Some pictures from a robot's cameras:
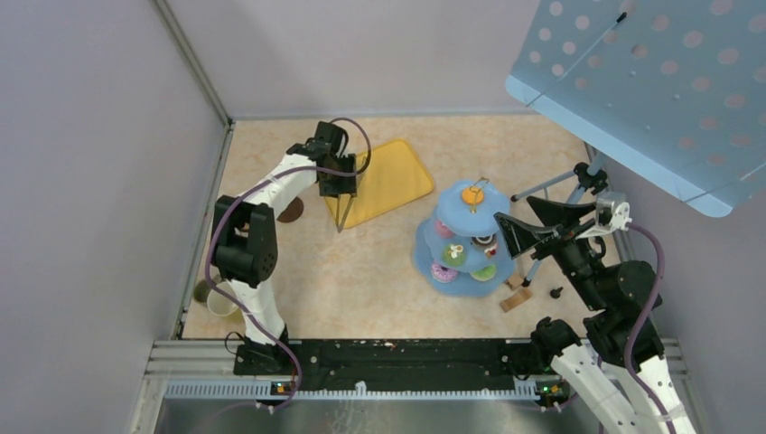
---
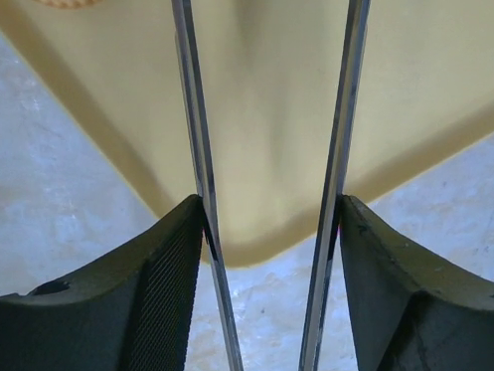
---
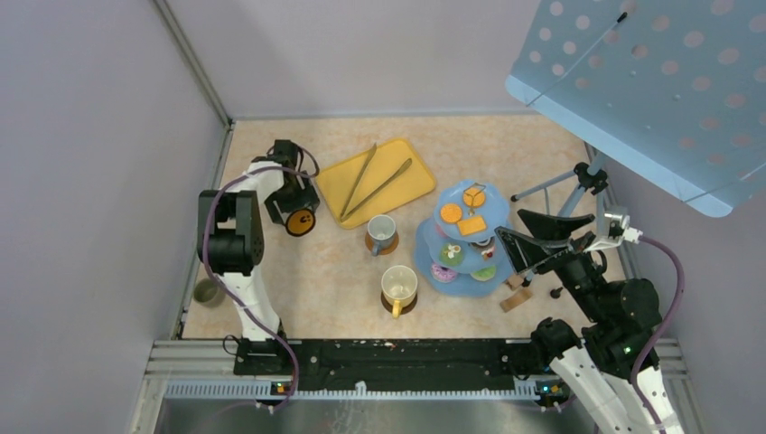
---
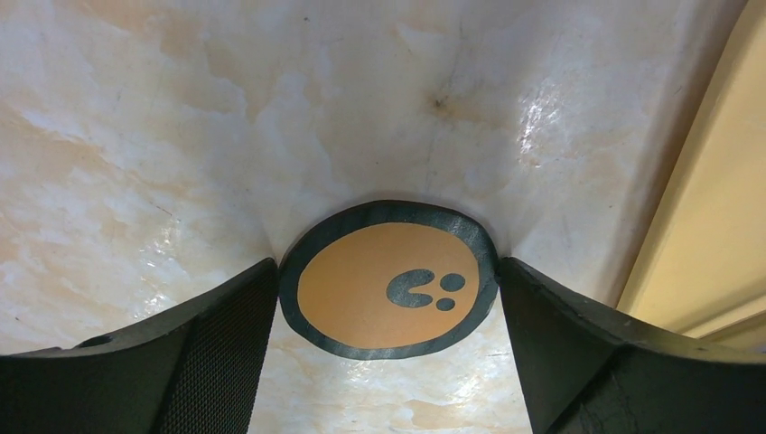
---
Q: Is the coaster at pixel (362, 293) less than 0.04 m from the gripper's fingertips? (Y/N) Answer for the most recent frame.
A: Y
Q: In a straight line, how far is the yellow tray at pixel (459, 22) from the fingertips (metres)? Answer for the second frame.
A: 0.129 m
